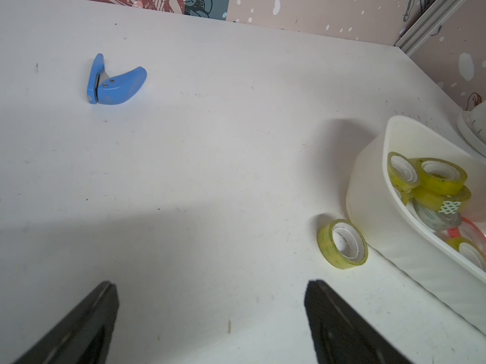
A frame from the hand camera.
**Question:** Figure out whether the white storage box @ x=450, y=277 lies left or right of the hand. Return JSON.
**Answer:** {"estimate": "right"}

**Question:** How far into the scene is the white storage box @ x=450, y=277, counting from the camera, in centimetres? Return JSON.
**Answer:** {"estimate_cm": 19.5}

